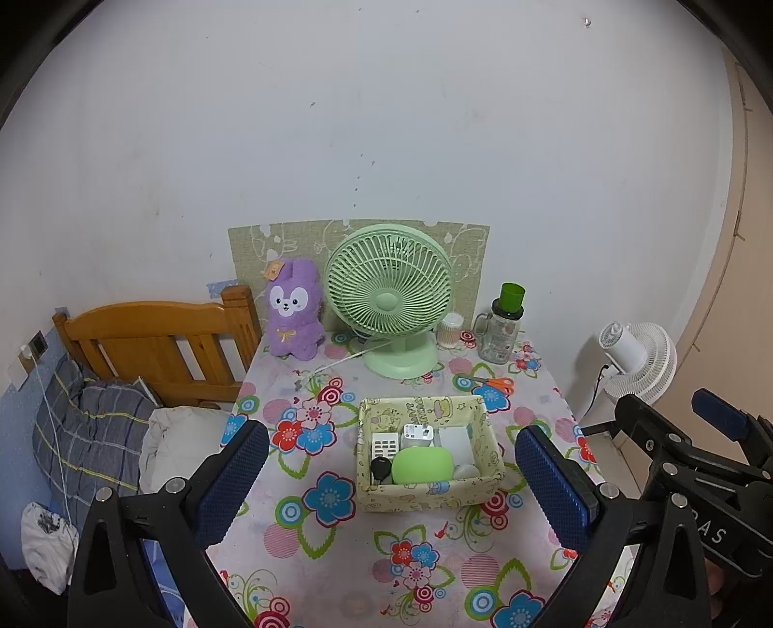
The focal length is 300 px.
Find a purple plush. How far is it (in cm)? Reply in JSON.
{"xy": [296, 330], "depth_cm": 62.4}
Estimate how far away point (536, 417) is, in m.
0.541
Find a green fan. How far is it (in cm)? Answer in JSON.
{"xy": [387, 278], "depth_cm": 44.1}
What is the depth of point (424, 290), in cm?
45.3
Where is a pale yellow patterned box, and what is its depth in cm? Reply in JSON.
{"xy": [379, 415], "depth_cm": 46.8}
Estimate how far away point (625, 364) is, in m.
0.672
